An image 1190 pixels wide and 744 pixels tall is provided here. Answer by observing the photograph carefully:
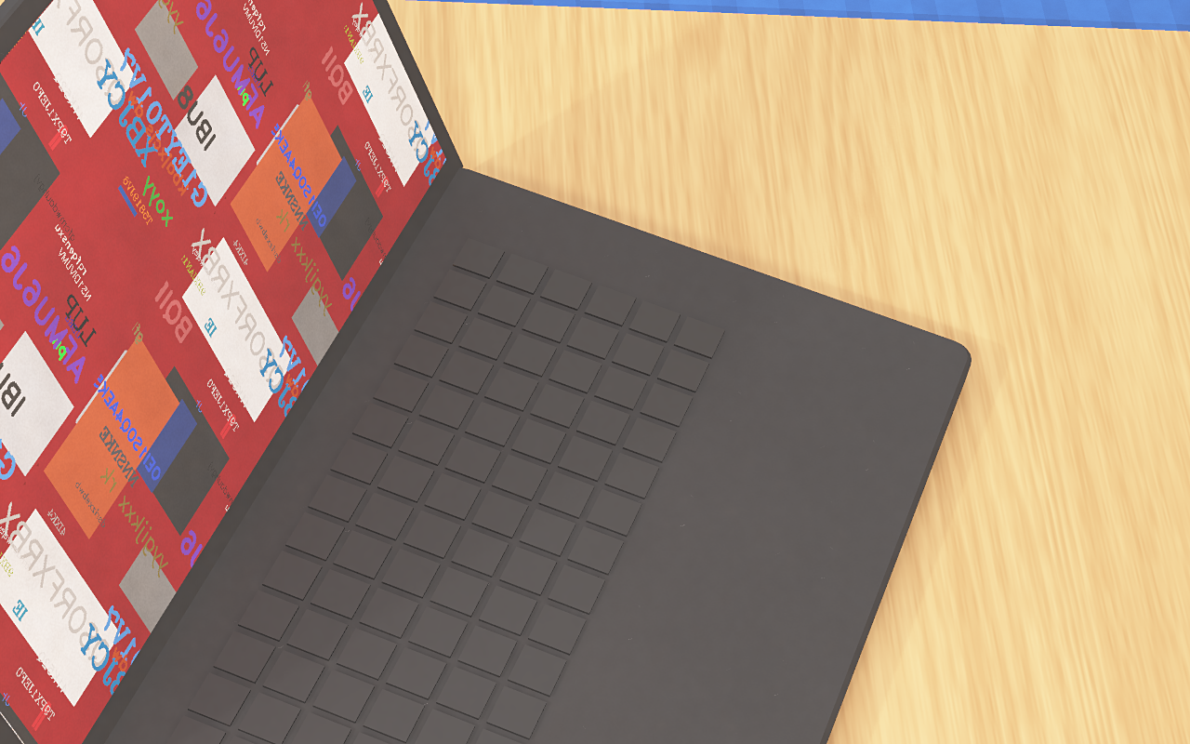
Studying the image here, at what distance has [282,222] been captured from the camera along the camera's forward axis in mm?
899

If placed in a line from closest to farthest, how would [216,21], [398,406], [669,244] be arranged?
[216,21]
[398,406]
[669,244]

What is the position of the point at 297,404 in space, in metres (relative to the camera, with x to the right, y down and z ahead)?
(-0.112, 0.012, 0.911)

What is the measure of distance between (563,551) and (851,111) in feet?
0.94

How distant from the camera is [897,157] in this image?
3.459 ft

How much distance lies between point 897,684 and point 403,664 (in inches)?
7.08

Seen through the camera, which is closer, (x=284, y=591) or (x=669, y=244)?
(x=284, y=591)

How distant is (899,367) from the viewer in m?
0.96

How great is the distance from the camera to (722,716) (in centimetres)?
85.0

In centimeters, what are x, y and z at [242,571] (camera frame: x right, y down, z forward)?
(-12.6, 7.1, 86.8)

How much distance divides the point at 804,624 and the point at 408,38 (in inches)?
13.61

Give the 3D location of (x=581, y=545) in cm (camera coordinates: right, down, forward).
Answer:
(-0.5, 6.4, 88.9)

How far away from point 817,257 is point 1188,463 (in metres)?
0.17

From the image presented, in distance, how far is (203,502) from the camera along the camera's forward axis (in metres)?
0.86

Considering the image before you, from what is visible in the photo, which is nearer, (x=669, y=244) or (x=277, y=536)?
(x=277, y=536)

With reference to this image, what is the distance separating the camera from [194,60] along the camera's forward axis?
85.2 cm

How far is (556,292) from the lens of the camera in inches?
38.08

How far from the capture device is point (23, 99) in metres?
0.78

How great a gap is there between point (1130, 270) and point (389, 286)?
1.032 feet

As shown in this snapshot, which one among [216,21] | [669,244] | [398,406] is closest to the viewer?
[216,21]

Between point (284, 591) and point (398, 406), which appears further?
point (398, 406)

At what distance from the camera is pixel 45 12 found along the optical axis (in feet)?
2.57

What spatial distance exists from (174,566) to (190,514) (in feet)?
0.06
